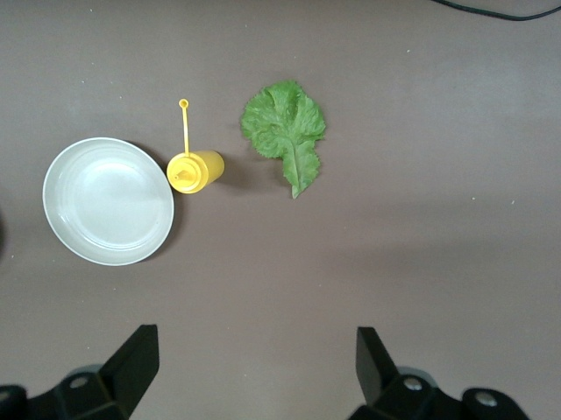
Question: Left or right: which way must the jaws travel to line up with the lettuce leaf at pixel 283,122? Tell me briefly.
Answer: Right, as far as I can tell.

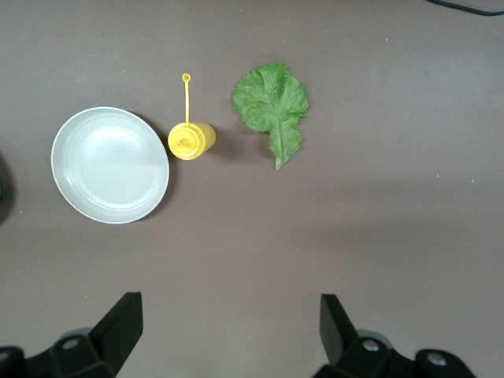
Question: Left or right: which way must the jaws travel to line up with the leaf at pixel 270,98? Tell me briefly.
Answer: Right, as far as I can tell.

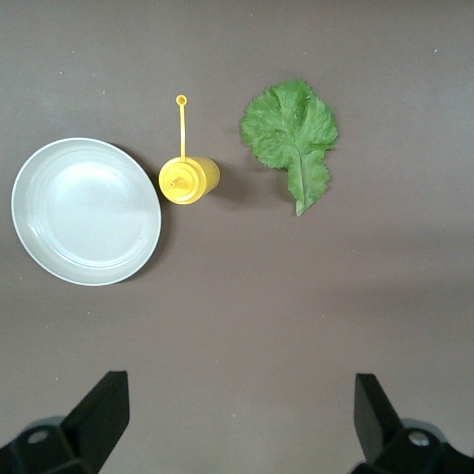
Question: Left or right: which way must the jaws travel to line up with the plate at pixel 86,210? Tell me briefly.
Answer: Left, as far as I can tell.

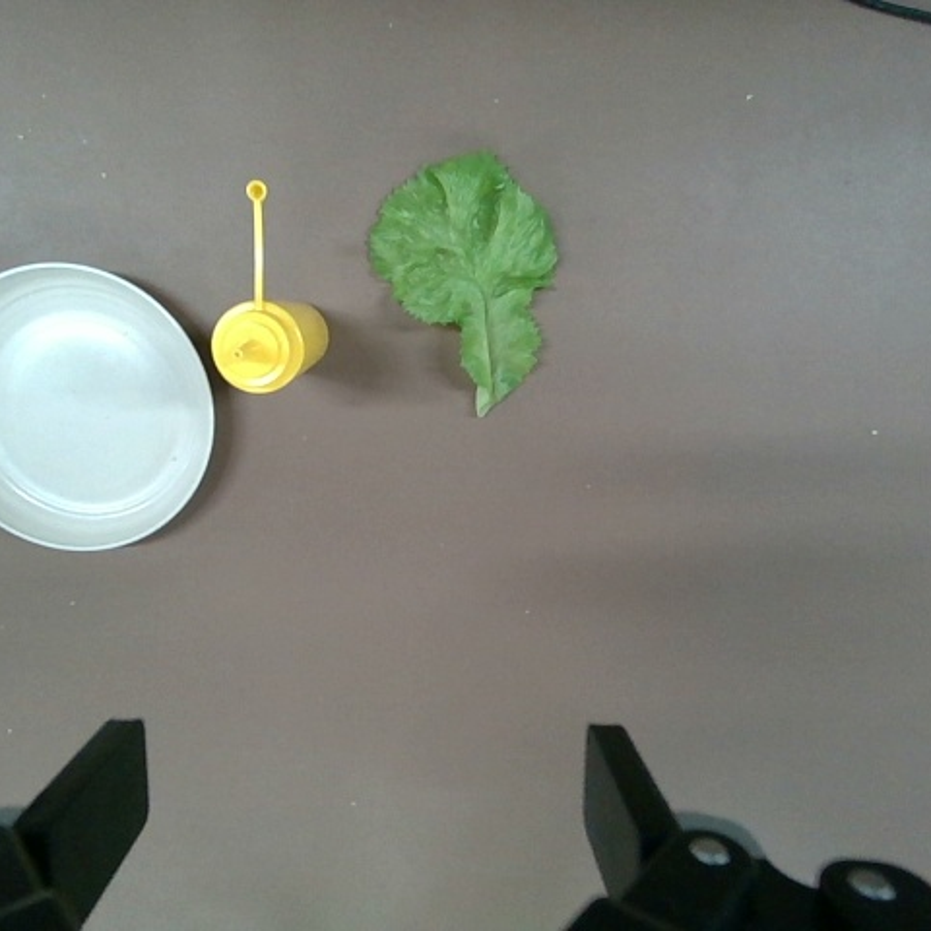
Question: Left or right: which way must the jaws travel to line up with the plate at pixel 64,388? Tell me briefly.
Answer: Left, as far as I can tell.

